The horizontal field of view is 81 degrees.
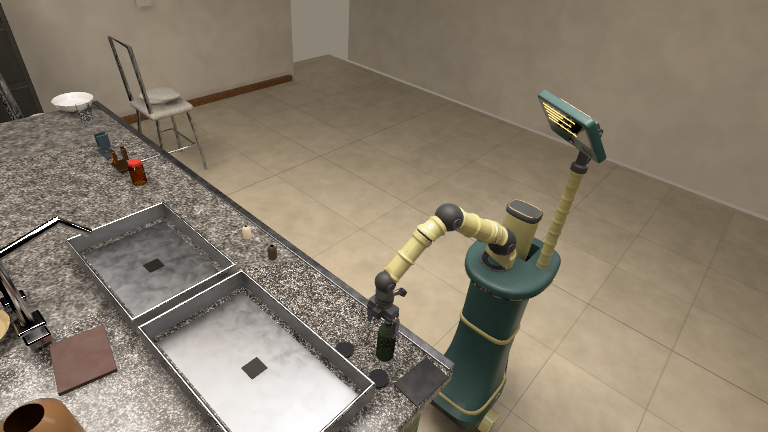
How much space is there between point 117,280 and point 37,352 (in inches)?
15.73

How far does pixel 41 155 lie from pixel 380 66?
531.5 centimetres

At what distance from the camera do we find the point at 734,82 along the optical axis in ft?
14.17

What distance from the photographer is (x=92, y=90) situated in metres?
4.80

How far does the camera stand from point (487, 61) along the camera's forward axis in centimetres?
594.3

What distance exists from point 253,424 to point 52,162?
220.2 centimetres

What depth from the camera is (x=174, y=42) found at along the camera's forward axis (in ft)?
17.12

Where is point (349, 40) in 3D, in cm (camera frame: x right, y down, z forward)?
(-57.1, -290.4, 743.7)

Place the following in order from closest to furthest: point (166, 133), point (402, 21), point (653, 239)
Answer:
point (653, 239)
point (166, 133)
point (402, 21)

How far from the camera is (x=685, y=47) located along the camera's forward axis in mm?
4465

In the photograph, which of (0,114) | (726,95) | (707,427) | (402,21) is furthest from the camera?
(402,21)

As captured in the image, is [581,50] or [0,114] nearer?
[0,114]

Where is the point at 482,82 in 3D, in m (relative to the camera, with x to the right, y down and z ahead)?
(1.340, -1.817, 6.117)

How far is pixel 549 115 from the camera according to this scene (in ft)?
5.07

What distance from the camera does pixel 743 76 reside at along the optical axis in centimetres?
425.8

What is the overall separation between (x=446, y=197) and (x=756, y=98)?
10.053 ft

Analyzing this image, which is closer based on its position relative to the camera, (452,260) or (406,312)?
(406,312)

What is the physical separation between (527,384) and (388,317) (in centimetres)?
163.8

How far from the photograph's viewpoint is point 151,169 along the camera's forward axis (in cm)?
271.3

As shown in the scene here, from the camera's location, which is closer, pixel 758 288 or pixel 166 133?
pixel 758 288

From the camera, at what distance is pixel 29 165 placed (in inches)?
104.27

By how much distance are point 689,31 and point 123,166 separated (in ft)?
16.66

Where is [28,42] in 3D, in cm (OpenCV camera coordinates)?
(-333.6, -162.8, 421.8)
